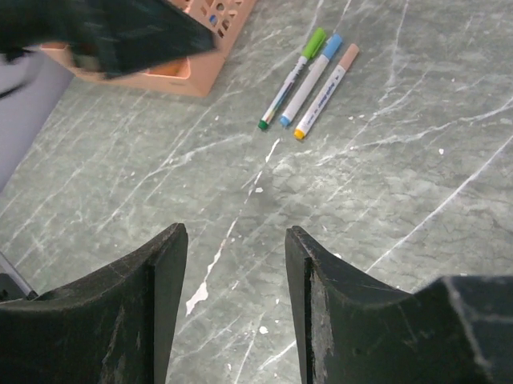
Side offset from my fingertips to the green cap at x=317, y=40?
A: 8.5 cm right B: 8.5 cm left
=> A
By how much should the gripper move forward to bring its tips level with the green cap at x=317, y=40?
A: 18.7 cm B: 32.0 cm
=> B
